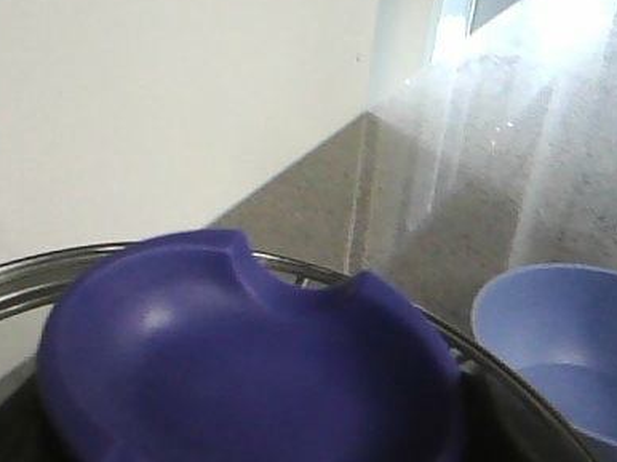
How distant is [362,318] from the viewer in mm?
128

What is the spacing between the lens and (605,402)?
46.9 cm

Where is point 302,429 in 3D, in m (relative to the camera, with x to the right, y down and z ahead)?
(-0.001, 0.028, 0.112)

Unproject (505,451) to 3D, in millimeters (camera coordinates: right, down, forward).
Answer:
(23, 26, 95)

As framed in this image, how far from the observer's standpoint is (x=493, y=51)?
1024 mm

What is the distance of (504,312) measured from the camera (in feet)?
1.51

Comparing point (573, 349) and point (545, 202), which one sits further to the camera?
point (545, 202)

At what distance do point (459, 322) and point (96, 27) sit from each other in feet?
0.98

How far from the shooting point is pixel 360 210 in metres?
0.65

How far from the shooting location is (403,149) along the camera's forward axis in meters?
0.75

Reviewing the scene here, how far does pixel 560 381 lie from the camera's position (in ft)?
1.54

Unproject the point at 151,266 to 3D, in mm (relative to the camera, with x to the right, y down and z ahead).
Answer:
(-25, 6, 126)

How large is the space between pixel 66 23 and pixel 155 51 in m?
0.08

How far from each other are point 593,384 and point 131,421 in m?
0.42

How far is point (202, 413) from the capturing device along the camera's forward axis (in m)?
0.11

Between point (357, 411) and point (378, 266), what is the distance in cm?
46.8

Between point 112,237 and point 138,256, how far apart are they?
388 mm

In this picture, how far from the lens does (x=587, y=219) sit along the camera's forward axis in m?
0.67

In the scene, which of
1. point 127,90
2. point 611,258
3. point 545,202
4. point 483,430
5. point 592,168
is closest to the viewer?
point 483,430

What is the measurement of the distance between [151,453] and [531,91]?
2.859 ft

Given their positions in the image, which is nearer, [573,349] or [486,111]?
[573,349]

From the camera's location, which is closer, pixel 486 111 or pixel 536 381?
pixel 536 381

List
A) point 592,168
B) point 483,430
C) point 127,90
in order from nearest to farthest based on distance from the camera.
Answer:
point 483,430 → point 127,90 → point 592,168
